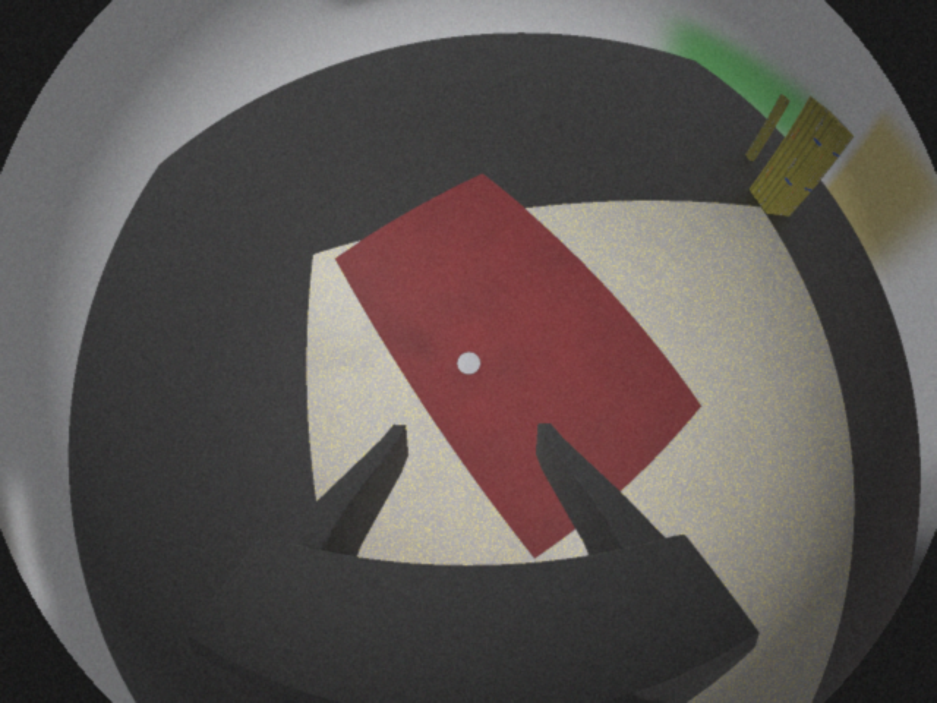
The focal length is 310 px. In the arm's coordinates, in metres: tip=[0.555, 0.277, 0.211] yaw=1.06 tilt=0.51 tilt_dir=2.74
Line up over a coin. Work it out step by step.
Coin: at (469, 363)
Spot straight below the gripper: (482, 446)
Error right in the image: about -0.013 m
Error up in the image: about 0.093 m
Image right, in the arm's axes = (cos(yaw), sin(yaw)) = (cos(1.06), sin(1.06)) = (0.489, 0.872)
Image up, in the arm's axes = (-sin(yaw), cos(yaw)) = (-0.872, 0.489)
Move = error right * image right + error up * image up = -0.013 * (0.489, 0.872) + 0.093 * (-0.872, 0.489) = (-0.087, 0.034) m
Target = tip + move = (0.555, 0.277) + (-0.087, 0.034) = (0.468, 0.311) m
Length of the move = sqrt((-0.087)^2 + 0.034^2) = 0.093 m
Lined up before moving (within 0.02 m)? 0.093 >= 0.02, so no
